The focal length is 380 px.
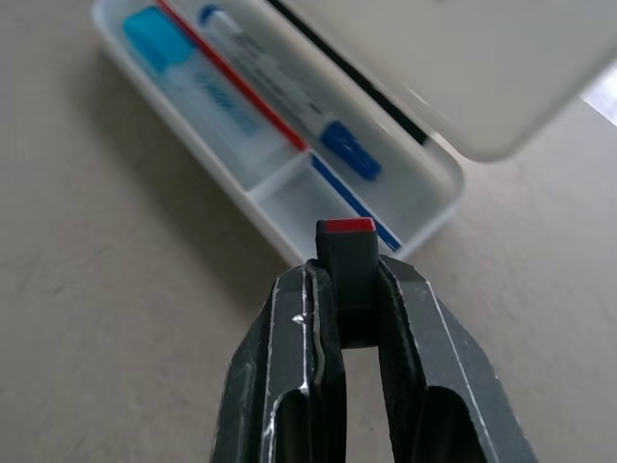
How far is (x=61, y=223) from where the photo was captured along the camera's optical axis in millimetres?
163

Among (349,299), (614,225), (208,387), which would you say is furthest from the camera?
(614,225)

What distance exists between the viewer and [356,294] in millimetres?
86

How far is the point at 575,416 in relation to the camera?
0.147m

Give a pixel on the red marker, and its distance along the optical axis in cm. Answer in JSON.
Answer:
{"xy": [346, 266], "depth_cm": 8.9}

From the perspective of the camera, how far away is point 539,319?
0.159 metres

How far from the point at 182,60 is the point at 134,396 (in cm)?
15.3

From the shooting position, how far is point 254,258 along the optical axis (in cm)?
16.1

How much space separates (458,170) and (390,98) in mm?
46

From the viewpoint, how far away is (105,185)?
17.0cm

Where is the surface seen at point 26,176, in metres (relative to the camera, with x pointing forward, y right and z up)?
(0.170, -0.125, 0.025)

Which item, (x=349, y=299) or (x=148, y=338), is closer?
(x=349, y=299)

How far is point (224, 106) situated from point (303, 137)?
40mm

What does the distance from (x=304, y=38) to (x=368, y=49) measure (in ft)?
0.118

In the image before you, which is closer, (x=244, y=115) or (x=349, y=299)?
(x=349, y=299)

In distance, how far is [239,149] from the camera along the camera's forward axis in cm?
17.1

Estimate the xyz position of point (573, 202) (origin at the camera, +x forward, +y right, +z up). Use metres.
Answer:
(0.179, 0.128, 0.014)

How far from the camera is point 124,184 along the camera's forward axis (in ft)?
0.558
